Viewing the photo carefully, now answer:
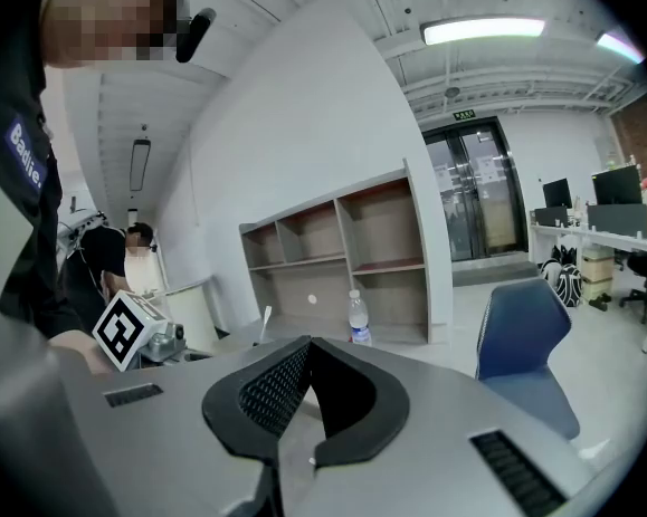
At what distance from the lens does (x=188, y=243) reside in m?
1.717

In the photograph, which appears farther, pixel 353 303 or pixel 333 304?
pixel 333 304

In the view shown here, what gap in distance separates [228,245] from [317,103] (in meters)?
1.126

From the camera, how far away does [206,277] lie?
156.6 cm

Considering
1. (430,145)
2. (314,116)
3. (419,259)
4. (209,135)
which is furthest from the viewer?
(430,145)

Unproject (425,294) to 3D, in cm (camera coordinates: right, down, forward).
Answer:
(38.4, 13.5, 58.5)

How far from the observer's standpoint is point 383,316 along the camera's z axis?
2.239 feet

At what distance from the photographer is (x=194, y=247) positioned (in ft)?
5.288

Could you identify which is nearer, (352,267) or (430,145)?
(352,267)

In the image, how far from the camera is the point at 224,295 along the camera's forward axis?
1.406m

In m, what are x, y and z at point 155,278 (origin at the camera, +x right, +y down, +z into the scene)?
(-4.362, 0.560, 3.231)

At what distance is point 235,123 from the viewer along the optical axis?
95.5cm

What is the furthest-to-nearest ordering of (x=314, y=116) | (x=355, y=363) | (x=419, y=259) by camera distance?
(x=314, y=116), (x=419, y=259), (x=355, y=363)

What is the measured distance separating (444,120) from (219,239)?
372.4 cm

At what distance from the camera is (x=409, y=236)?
1.896ft

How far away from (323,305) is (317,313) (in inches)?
2.55

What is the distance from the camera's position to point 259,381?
6.4 cm

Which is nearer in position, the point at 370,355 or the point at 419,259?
the point at 370,355

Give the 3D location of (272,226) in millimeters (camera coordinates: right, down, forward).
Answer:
(-257, -163, 812)

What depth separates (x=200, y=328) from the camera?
3.353 ft

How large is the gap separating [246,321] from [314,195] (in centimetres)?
114.5

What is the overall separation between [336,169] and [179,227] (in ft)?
7.707

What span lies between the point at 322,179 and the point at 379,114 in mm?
363
